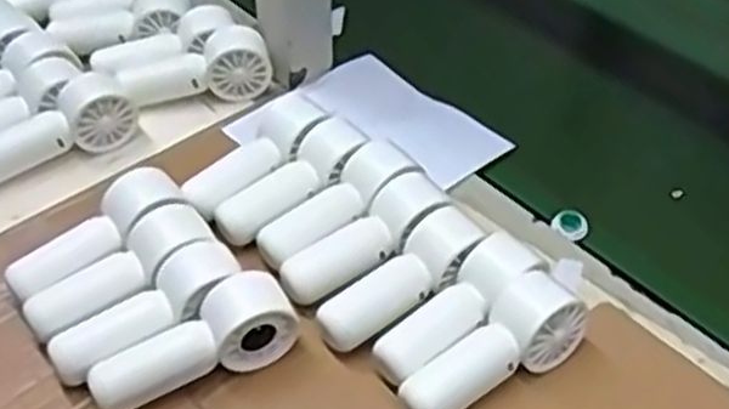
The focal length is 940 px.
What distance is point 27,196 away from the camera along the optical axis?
621 mm

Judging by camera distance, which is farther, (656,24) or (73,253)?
(656,24)

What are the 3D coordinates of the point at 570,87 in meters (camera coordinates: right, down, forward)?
(0.241, -0.137, 1.086)

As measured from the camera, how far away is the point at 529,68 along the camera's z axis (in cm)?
110.2

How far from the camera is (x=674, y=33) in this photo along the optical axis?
3.104 ft

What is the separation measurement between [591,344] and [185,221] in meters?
0.244

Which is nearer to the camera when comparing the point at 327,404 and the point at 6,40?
the point at 327,404

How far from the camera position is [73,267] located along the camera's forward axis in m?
0.540

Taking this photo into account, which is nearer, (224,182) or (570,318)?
(570,318)

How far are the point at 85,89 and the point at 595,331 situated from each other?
367 millimetres

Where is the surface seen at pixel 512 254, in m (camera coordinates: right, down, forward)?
(0.083, 0.028, 0.521)

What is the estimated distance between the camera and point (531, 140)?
3.716ft

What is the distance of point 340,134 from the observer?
58.9 cm

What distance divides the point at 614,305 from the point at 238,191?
24.0 cm

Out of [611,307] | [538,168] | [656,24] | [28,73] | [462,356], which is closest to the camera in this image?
[462,356]

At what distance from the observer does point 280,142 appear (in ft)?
1.977

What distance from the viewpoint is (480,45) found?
1.119 m

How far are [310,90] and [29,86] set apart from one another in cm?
19.3

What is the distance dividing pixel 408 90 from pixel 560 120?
0.462m

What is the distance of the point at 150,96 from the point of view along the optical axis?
0.682 metres

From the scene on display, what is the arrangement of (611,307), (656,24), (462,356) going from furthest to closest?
(656,24) → (611,307) → (462,356)

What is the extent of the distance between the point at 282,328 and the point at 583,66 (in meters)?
0.675

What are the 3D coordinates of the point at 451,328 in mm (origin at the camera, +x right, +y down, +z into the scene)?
(48, 68, 511)
